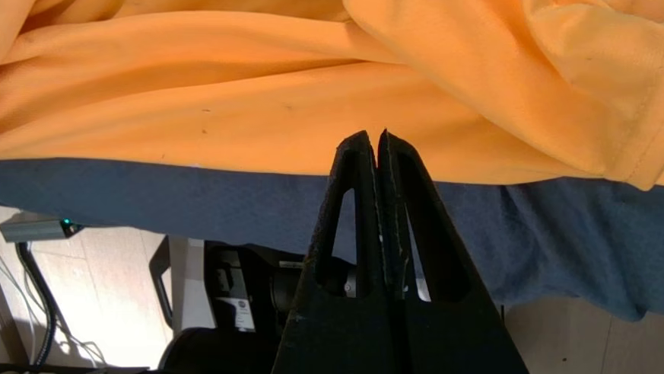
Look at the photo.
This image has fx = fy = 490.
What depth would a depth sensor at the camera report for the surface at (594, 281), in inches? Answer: 9.8 in
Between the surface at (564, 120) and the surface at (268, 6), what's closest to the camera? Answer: the surface at (564, 120)
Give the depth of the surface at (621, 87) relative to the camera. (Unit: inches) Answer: 5.8 in
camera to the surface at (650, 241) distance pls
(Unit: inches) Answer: 9.1 in
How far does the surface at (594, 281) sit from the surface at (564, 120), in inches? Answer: 4.6 in
